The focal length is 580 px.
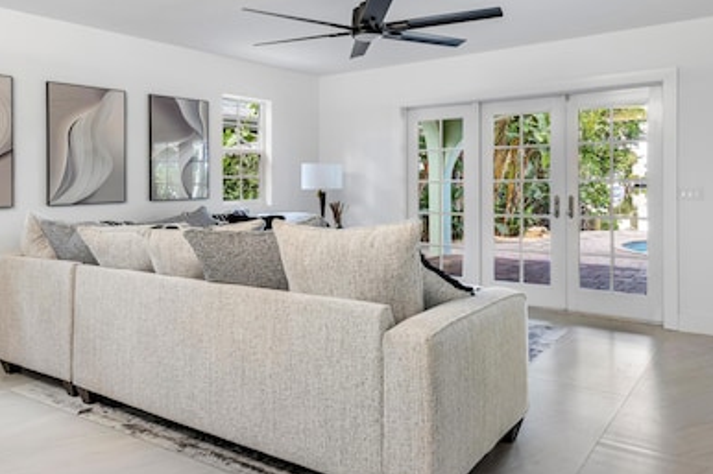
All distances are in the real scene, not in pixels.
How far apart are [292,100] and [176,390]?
413cm

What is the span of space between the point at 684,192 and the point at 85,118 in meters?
4.63

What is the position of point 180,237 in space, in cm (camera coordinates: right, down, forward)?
(-85, -1, 279)

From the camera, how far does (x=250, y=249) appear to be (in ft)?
8.23

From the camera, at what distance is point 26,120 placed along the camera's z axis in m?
3.96

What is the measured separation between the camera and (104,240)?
3.12 meters

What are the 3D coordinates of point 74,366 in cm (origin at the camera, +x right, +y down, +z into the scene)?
(-152, 68, 318)

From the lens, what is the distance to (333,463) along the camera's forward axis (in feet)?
7.31

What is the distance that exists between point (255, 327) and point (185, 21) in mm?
2782

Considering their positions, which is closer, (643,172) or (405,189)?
(643,172)

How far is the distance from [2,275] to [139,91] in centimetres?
185

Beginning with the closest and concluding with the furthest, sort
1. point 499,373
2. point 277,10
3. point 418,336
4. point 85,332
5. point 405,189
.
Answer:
1. point 418,336
2. point 499,373
3. point 85,332
4. point 277,10
5. point 405,189

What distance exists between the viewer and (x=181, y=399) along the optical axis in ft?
8.80

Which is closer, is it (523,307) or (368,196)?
(523,307)

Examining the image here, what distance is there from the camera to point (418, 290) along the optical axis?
88.4 inches

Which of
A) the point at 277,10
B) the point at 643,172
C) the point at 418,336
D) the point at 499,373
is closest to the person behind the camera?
the point at 418,336

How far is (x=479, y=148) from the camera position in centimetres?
562

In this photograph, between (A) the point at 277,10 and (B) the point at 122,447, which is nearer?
(B) the point at 122,447

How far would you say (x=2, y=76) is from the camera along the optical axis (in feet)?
12.4

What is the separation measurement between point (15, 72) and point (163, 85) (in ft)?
4.01

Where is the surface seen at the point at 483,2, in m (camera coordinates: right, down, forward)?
(0.85, -1.58, 3.76)

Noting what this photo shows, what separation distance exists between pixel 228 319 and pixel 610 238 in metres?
3.68

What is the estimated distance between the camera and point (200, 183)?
5.20 meters
